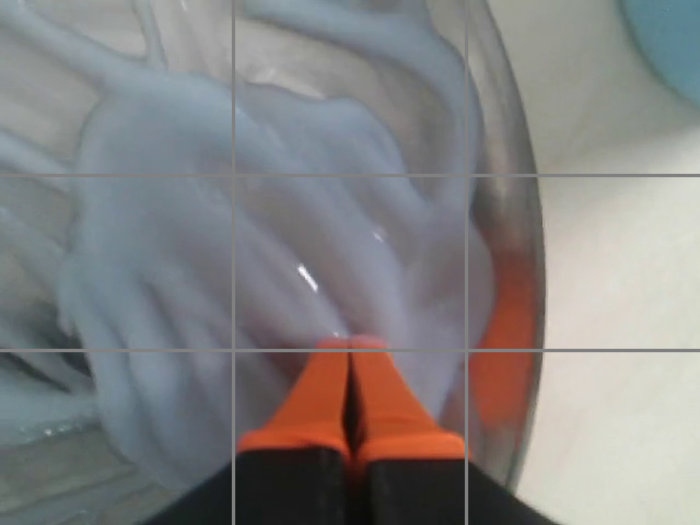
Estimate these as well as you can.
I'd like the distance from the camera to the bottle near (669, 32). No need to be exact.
The camera is 5 inches from the bottle near (669, 32).
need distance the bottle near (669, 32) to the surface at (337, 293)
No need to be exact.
About 4 inches.
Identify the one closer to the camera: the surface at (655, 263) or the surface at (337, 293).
The surface at (337, 293).
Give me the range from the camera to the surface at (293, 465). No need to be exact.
It's roughly 3 inches from the lens.
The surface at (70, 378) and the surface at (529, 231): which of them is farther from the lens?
The surface at (529, 231) is further away.
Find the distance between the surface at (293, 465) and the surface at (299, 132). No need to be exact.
About 3 inches.
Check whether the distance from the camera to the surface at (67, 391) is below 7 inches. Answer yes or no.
Yes
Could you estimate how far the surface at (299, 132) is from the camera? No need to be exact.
Roughly 4 inches.
